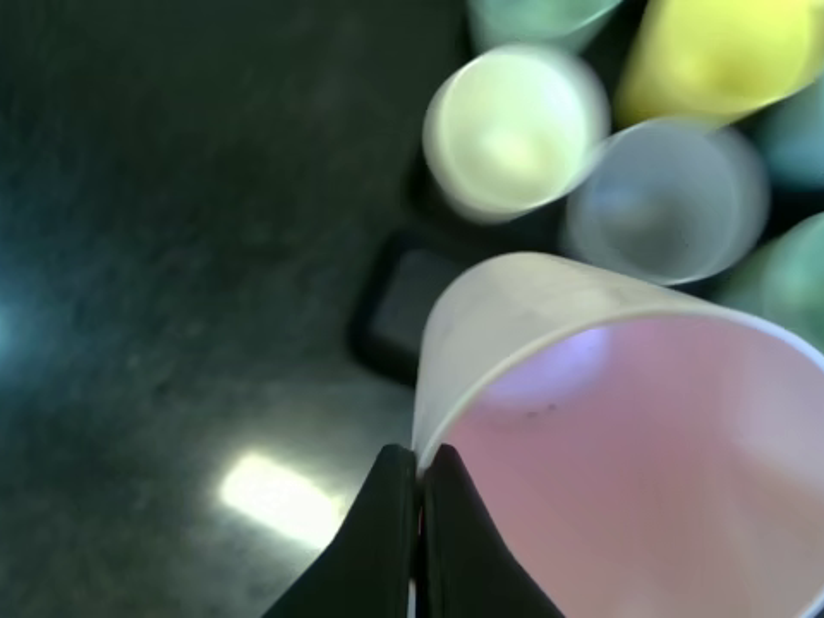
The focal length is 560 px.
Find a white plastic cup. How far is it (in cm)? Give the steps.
Position in the image: (512, 127)
Endpoints: (479, 57), (551, 202)
Size in pixels = √((551 - 479)² + (202 - 57)²) = 162 px
Real size ≈ 7.5 cm
Depth = focal length × real size / size in pixels = 560 × 7.5 / 162 = 25.9 cm
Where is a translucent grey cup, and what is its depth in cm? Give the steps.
Position in the image: (666, 196)
Endpoints: (585, 179), (765, 224)
Size in pixels = √((765 - 585)² + (224 - 179)²) = 186 px
Real size ≈ 8.1 cm
Depth = focal length × real size / size in pixels = 560 × 8.1 / 186 = 24.4 cm
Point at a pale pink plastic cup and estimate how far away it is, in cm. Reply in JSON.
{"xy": [641, 448], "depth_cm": 13.1}
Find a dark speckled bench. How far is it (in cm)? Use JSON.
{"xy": [55, 205], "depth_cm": 36.8}
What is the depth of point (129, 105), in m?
0.367
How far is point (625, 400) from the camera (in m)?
0.138
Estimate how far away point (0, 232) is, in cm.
37.0
